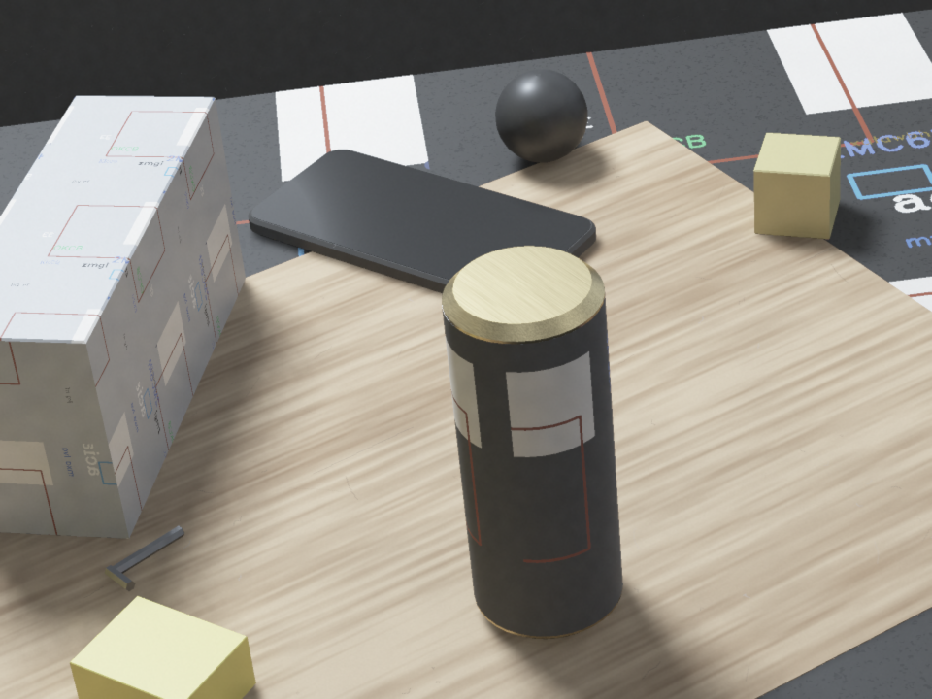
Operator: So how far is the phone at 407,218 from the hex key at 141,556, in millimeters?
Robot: 235 mm.
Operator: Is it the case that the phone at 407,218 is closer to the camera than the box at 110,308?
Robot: No.
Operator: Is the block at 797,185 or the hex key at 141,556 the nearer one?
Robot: The hex key.
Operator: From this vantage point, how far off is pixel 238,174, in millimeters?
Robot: 1077 mm.
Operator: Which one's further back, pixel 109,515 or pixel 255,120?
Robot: Pixel 255,120.
